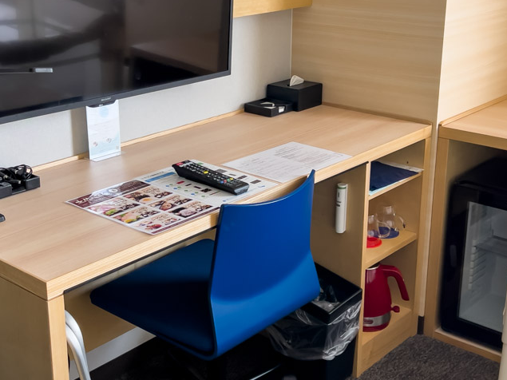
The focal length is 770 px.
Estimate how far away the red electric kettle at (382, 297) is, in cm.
262.5
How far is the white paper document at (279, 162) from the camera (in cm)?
218.6
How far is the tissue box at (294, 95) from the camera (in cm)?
276.0
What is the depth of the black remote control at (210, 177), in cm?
200.6
